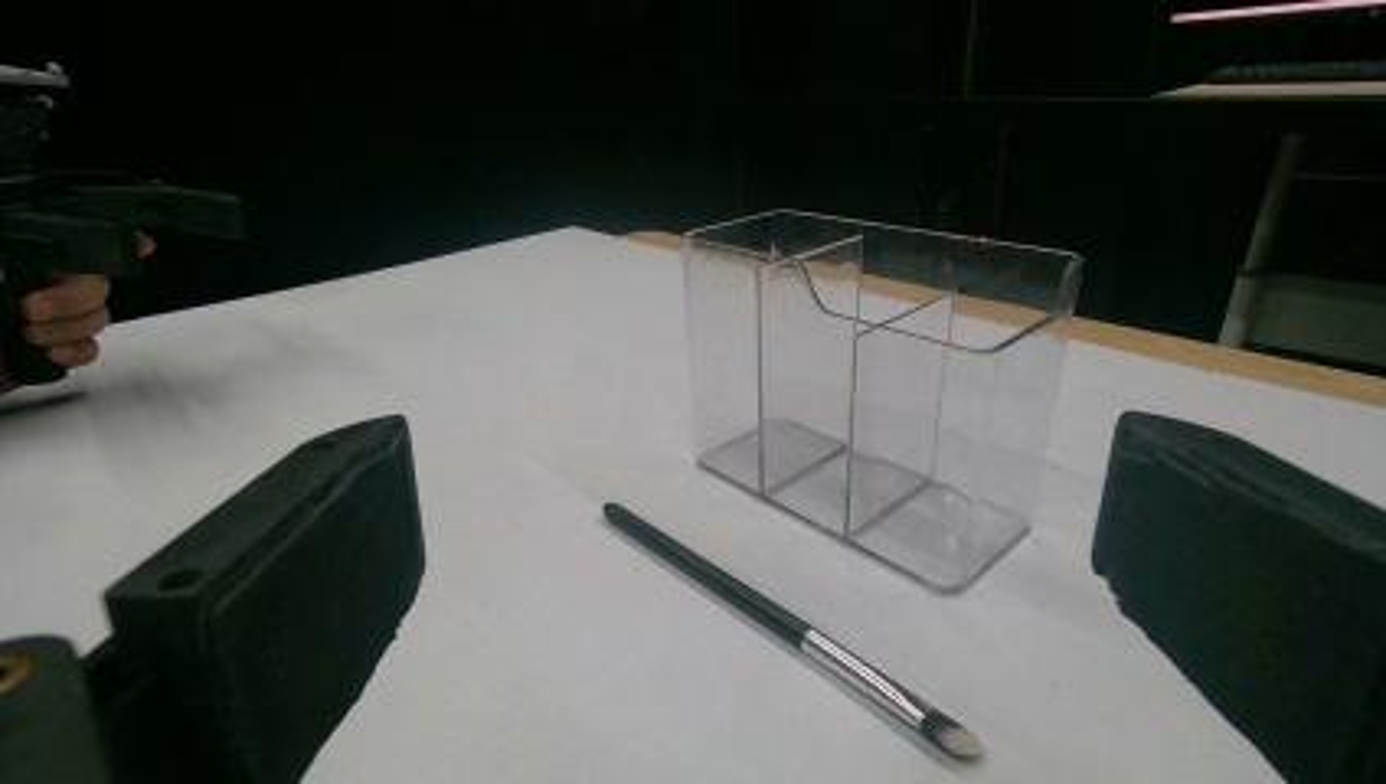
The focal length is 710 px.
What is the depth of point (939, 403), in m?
0.207
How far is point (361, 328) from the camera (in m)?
0.506
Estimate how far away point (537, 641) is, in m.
0.221
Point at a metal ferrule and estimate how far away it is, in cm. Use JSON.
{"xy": [822, 648], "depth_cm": 20.8}
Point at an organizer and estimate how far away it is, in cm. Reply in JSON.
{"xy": [877, 334], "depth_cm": 21.4}
